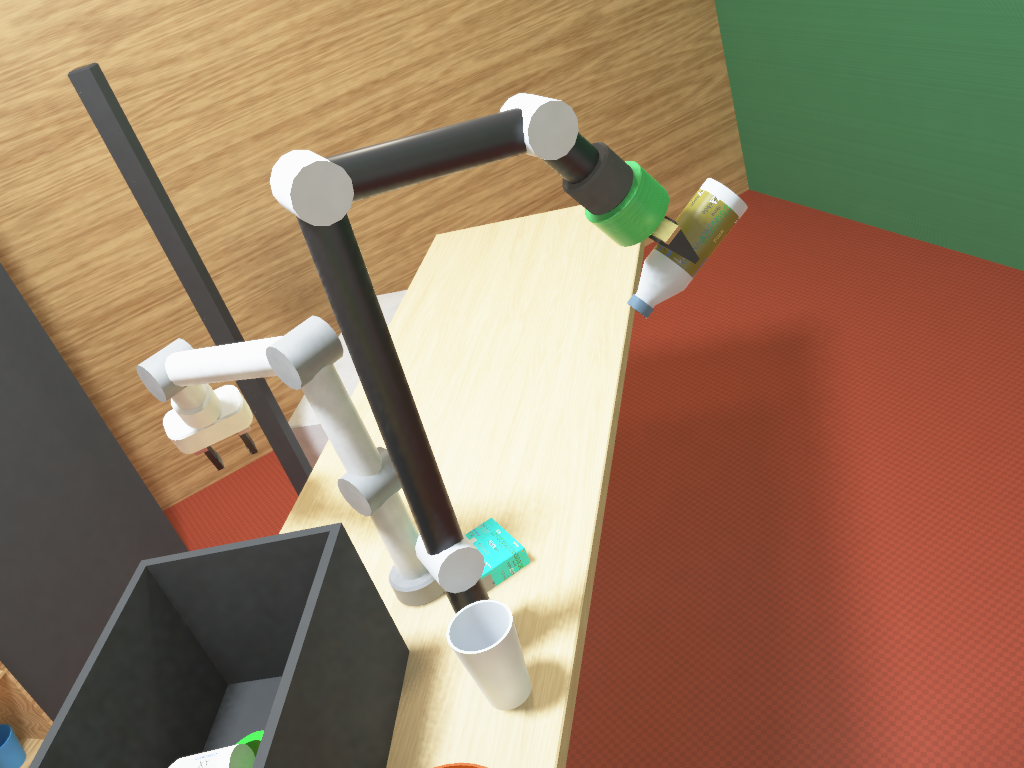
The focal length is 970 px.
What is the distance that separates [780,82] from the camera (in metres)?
3.570

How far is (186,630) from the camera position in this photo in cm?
119.2

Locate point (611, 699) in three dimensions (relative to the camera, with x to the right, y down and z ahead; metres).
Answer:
(0.221, 0.702, 2.165)

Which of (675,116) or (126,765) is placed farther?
(675,116)

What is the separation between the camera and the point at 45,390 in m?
2.624

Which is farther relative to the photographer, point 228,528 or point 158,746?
point 228,528

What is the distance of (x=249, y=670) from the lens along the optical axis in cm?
123.5

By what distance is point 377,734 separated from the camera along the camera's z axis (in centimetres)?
107.1

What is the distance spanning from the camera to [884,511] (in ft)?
7.803

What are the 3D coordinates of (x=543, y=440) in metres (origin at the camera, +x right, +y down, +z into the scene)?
(0.048, 0.087, 1.491)

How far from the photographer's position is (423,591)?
125.5cm

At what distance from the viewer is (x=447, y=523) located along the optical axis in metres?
1.064

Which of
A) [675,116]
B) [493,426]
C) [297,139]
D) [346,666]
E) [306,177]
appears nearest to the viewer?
[306,177]

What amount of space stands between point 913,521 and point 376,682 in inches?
65.23

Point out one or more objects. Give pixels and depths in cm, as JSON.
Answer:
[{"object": "bottle", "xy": [702, 237], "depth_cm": 108.6}, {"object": "cup", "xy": [494, 662], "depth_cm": 103.7}]

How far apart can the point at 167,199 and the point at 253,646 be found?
1194 millimetres

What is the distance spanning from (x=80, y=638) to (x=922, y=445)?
7.515 feet

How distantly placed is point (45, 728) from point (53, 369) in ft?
3.161
